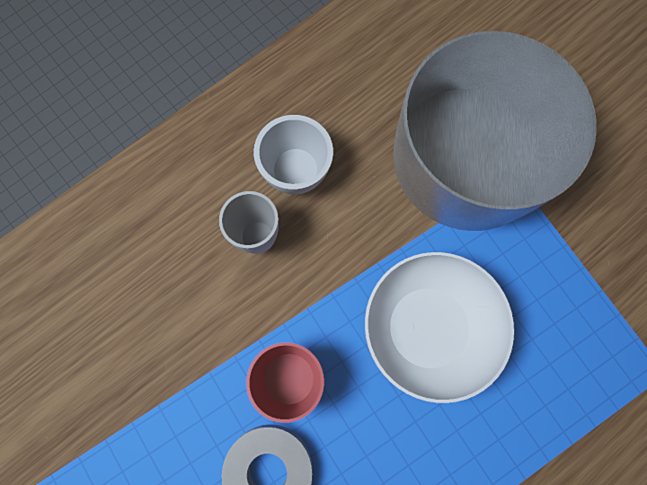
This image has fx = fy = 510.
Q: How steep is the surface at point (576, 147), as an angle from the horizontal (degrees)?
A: 88
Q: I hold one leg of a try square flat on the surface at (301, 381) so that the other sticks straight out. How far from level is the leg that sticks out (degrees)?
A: 90
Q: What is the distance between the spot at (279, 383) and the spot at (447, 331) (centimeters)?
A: 15.2
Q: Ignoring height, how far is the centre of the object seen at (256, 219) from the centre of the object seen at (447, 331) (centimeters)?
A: 17.3
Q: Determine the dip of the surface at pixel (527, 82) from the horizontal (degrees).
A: 87
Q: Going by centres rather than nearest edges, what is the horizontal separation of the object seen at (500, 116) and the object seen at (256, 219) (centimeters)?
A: 21.3
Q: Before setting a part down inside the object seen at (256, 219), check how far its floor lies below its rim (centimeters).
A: 6.0
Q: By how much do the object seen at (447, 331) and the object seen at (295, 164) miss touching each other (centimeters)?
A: 9.5
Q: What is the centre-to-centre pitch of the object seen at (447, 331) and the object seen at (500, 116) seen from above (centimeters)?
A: 16.6
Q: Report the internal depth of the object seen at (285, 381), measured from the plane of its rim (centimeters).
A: 4.9
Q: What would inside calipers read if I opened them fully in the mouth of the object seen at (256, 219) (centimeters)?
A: 4.2
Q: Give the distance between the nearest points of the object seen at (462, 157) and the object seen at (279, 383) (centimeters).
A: 15.8
